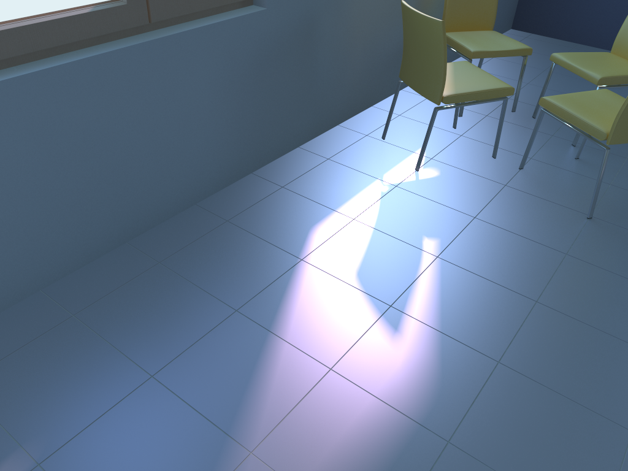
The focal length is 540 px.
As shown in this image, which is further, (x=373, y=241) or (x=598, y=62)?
(x=598, y=62)

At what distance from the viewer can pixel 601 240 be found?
2239mm

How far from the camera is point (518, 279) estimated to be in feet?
6.60

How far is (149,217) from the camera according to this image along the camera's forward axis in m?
2.13

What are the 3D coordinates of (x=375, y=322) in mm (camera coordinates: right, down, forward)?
(202, 287, 1801)

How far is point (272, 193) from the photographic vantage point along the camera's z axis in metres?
2.42

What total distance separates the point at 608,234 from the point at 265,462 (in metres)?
1.72

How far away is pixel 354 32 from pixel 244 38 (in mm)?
823

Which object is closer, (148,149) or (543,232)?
(148,149)

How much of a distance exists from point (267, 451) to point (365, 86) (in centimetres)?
223

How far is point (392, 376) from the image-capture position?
5.32 ft

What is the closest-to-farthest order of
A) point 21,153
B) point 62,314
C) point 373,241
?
point 21,153, point 62,314, point 373,241

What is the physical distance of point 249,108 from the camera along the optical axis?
2.35m

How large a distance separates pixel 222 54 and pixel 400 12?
1406mm

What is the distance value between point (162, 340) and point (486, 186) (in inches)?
64.3

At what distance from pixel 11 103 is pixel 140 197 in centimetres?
60

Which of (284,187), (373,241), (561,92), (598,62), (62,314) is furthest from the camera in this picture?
(561,92)

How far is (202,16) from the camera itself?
2043mm

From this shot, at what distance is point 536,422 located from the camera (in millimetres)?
1517

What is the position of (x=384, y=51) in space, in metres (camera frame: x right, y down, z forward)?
(0.40, -1.05, 3.10)

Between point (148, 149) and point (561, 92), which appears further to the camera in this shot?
point (561, 92)

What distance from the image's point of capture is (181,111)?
2.05m

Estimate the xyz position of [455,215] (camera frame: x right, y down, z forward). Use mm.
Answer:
(607, -86, 2335)
